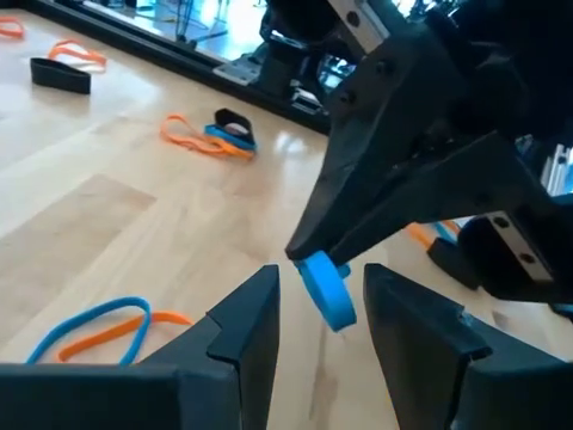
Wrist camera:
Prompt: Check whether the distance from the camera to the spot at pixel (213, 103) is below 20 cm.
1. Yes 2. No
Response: 2

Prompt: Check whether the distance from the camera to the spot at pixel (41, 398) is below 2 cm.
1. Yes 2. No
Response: 2

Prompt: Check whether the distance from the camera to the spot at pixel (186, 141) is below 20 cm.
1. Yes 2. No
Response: 2

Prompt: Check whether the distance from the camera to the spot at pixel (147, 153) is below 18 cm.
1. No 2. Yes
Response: 1

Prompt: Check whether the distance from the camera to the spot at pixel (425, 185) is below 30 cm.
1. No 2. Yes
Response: 2

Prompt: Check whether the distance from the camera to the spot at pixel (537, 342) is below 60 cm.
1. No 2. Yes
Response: 2

